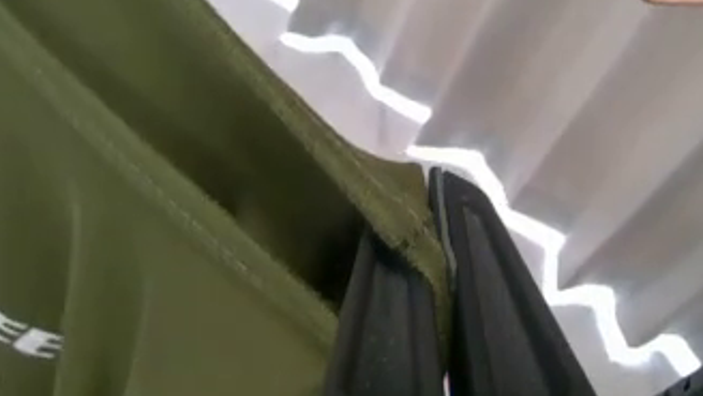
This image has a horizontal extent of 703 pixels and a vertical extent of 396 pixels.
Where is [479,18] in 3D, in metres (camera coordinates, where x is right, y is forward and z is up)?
(0.243, 1.316, 0.343)

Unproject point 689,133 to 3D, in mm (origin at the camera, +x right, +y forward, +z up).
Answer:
(555, 1119, 106)

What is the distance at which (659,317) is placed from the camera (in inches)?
50.36

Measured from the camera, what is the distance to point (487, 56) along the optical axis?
133.3 cm

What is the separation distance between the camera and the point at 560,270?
1385 mm

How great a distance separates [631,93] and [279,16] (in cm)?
84.2

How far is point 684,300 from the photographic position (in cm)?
122.9

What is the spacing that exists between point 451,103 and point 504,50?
0.165 m

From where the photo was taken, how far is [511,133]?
1.391 metres

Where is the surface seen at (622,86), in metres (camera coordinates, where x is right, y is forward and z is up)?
(0.467, 1.180, 0.192)

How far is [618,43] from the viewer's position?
1.151 meters

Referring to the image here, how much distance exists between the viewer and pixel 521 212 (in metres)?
1.428

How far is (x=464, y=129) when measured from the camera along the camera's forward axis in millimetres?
1451

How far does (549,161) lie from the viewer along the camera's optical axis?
133.5 centimetres
